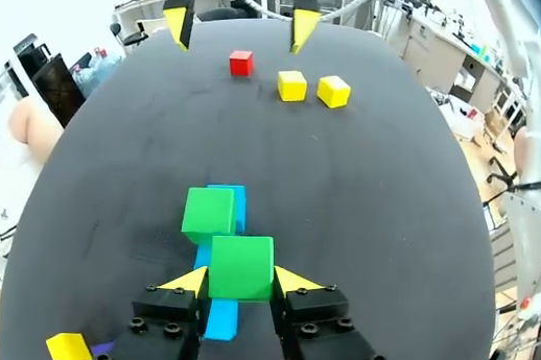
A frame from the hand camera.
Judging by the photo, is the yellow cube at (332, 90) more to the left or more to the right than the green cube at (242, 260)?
right
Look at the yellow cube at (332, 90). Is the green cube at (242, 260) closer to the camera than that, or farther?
closer
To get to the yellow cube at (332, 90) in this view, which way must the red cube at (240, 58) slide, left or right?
right
